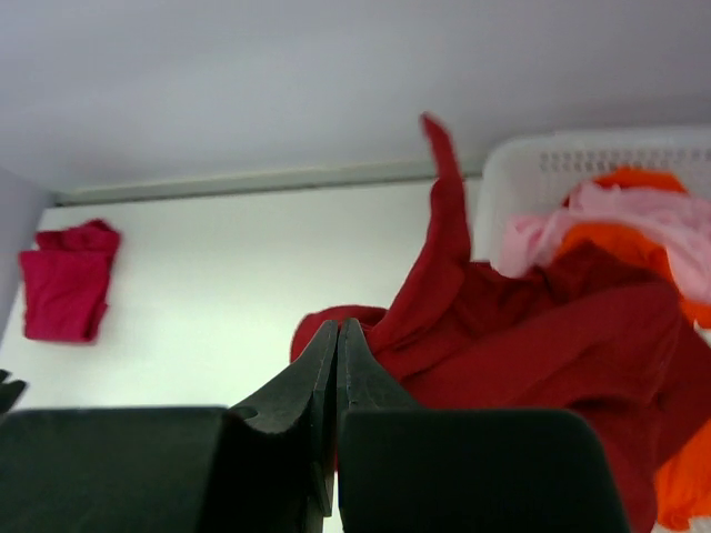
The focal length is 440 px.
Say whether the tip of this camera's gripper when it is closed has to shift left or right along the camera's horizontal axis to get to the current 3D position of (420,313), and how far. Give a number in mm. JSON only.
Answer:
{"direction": "right", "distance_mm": 34}

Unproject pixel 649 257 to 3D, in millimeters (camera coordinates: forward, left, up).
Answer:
(366, -246, 11)

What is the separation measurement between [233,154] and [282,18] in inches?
11.38

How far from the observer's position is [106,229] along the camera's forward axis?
0.74m

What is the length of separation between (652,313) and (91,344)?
754mm

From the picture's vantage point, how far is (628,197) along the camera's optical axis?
15.43 inches

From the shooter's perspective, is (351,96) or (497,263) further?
(351,96)

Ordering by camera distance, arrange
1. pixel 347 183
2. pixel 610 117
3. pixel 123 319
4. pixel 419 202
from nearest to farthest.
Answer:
pixel 610 117 → pixel 419 202 → pixel 347 183 → pixel 123 319

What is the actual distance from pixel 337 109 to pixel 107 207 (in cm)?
50.5

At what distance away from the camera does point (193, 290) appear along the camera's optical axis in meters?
0.66

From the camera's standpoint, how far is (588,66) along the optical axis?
403 millimetres

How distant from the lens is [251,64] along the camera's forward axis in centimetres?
46.1

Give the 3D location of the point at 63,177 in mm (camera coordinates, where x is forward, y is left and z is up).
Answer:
(807, 547, 173)

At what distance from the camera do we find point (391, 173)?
60.3 cm

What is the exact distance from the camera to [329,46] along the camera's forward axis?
421 mm

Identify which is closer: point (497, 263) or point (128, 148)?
point (497, 263)

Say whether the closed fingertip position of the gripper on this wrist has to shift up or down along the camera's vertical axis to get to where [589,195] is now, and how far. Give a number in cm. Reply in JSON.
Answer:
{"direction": "up", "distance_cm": 8.8}

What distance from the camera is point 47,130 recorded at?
0.65m

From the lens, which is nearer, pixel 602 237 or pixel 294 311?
pixel 602 237

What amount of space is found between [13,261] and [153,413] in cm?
100.8

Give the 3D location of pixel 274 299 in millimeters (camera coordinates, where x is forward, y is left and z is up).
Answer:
(599, 113, -40)

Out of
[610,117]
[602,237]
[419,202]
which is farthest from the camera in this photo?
[419,202]

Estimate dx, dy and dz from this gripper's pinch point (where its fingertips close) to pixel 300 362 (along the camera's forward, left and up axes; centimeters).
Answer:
(-4.8, 0.8, -0.2)

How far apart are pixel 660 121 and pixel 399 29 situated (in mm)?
299

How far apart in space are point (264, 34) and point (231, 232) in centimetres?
31.2

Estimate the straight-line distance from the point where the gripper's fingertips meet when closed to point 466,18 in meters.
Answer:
0.34

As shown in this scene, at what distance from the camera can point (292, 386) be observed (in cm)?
8.7
